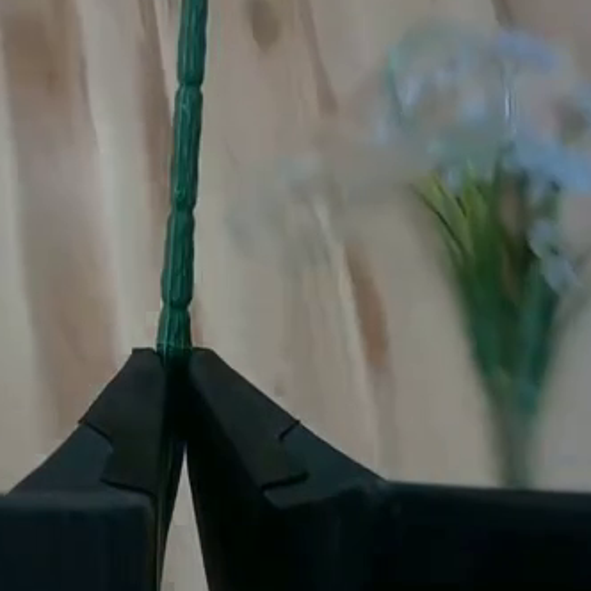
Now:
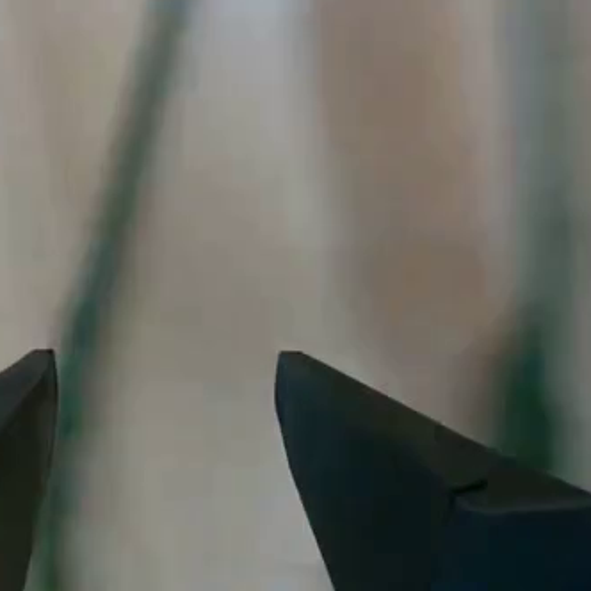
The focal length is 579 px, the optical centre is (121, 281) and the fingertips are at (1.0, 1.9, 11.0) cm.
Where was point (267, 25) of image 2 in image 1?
[8, 251]
